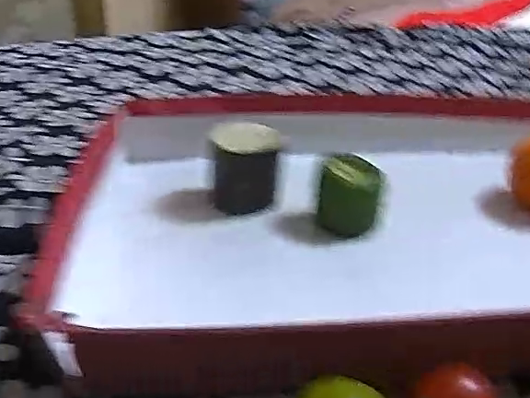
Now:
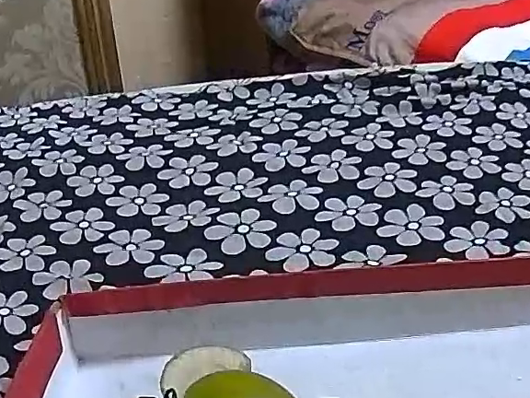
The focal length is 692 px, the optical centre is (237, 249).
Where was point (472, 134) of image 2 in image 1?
[432, 64]
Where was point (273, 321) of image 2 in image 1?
[284, 131]
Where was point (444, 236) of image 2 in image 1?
hidden
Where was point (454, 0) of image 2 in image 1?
[415, 6]
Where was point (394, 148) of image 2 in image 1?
[367, 67]
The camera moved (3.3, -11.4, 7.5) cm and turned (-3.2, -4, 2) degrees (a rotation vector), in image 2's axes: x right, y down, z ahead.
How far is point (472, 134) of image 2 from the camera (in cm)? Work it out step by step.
Same point in image 1: (432, 64)
Lens distortion: too large to triangulate
Depth ≈ 45.9 cm
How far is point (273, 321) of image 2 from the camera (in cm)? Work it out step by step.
Same point in image 1: (284, 131)
Lens distortion: small
Without the rotation = (284, 131) rotated by (3.2, 4, -2) degrees = (329, 87)
Disparity in y = 87 - 321 = -234 px
Pixels from centre = 87 - 249 = -162 px
Depth = (focal length · move down - pixels from centre · move ahead) / disparity = (692 · (-11.4) - (-162) · 7.5) / (-234) = (-7888.8 - (-1215)) / (-234) = -6673.8 / (-234) = 28.5 cm
